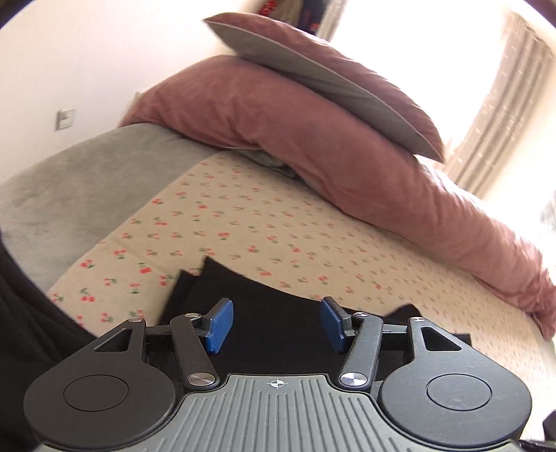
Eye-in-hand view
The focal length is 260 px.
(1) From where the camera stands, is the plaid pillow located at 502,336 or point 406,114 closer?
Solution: not in frame
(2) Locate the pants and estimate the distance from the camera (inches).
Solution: 221,277, 11.4 inches
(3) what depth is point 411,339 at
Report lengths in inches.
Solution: 3.0
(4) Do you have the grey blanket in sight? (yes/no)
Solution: yes
